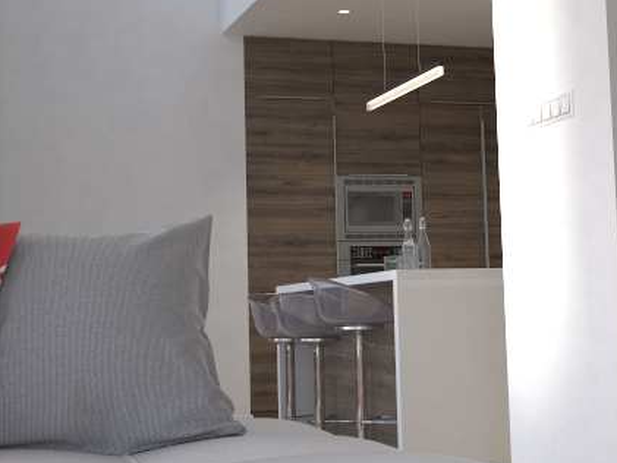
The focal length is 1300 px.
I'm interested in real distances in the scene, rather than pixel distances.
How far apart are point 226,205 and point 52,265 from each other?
5.87 m

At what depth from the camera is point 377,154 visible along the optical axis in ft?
28.0

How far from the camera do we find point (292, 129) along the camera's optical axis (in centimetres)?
838

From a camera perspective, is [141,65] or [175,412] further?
[141,65]

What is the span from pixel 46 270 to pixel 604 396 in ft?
6.26

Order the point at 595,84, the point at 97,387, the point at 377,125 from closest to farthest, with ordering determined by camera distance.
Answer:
the point at 97,387 → the point at 595,84 → the point at 377,125

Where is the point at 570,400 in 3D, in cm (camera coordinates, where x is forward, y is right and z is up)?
(386, 78, -50)

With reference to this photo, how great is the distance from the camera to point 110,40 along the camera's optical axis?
318 inches

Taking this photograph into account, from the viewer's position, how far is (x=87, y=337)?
7.44ft

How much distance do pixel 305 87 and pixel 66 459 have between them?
647cm

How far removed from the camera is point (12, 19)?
26.0 feet

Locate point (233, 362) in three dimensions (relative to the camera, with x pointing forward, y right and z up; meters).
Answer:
(8.16, -0.46, -0.81)

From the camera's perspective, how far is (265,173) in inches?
327

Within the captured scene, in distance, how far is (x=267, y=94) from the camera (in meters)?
8.36

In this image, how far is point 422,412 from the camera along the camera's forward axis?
5.26m

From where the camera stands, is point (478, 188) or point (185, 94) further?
point (478, 188)

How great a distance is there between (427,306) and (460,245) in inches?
134

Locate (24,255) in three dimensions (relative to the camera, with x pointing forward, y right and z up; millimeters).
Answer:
(2365, -509, -42)

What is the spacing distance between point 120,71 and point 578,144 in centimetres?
477

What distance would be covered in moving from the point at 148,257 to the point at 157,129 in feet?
19.0

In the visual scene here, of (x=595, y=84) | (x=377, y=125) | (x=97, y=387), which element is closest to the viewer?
(x=97, y=387)

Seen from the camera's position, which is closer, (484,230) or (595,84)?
(595,84)

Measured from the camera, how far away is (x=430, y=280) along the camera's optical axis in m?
5.31
